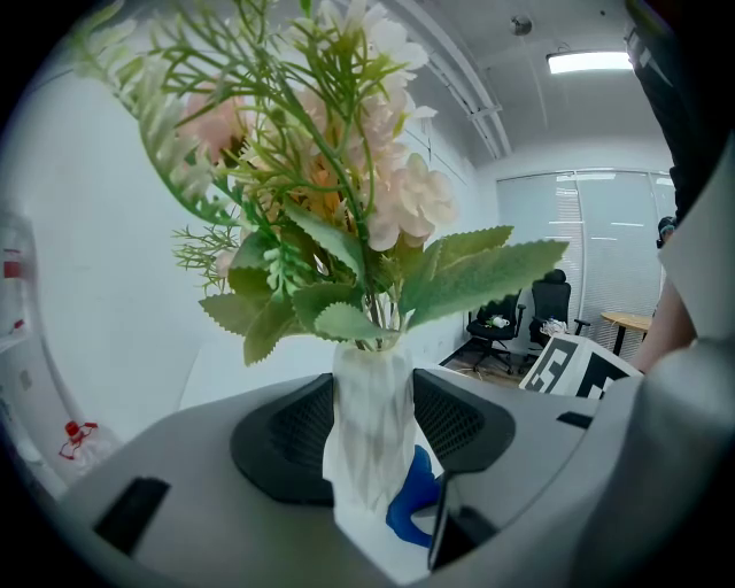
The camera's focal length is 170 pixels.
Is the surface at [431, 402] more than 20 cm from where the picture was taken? nope
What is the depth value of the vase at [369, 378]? 8.5 cm
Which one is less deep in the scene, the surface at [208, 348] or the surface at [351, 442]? the surface at [351, 442]
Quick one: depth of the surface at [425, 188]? 7.0 cm
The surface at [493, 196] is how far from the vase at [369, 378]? 265.6 cm
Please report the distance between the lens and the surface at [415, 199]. 6.9 cm
